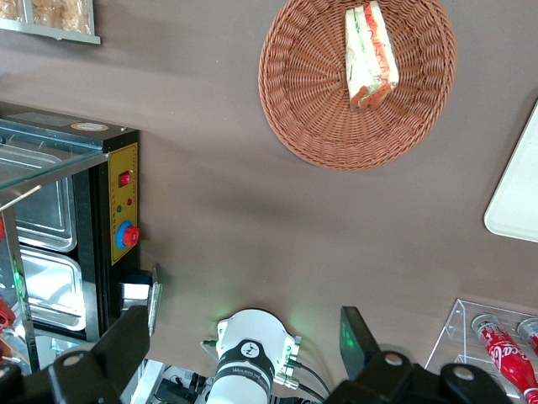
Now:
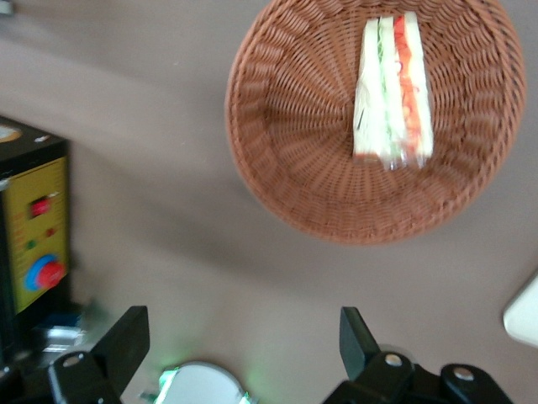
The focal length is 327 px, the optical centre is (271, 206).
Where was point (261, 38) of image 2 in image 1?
[279, 31]
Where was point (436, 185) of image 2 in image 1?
[411, 117]
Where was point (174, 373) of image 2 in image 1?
[229, 319]
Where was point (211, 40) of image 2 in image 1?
[241, 41]
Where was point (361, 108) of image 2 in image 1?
[350, 64]
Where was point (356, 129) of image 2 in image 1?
[349, 80]
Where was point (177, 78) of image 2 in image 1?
[219, 71]
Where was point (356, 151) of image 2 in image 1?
[352, 96]
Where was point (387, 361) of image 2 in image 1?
on the gripper
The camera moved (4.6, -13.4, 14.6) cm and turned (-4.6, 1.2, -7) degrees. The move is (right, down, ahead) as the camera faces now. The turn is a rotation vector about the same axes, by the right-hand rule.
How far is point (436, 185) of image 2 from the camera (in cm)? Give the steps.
In image 1: (411, 117)
Lens distortion: small
Without the rotation = (411, 117) rotated by (4.6, -1.2, 7) degrees = (418, 107)
Shift in y = 107 - 185 = -78 px
Pixels from centre = 107 - 206 = -99 px
Depth = (focal length × move down - pixels from centre × move ahead) / shift = (327 × (-13.4) - (-99) × 14.6) / (-78) = (-4381.8 - (-1445.4)) / (-78) = -2936.4 / (-78) = 37.6 cm
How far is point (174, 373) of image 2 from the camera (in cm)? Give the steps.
In image 1: (229, 319)
Lens distortion: small
Without the rotation = (229, 319) rotated by (4.6, -1.2, 7) degrees = (211, 285)
Shift in y = 285 - 373 = -88 px
Pixels from centre = 285 - 206 = 79 px
Depth = (focal length × move down - pixels from centre × move ahead) / shift = (327 × (-13.4) - 79 × 14.6) / (-88) = (-4381.8 - 1153.4) / (-88) = -5535.2 / (-88) = 62.9 cm
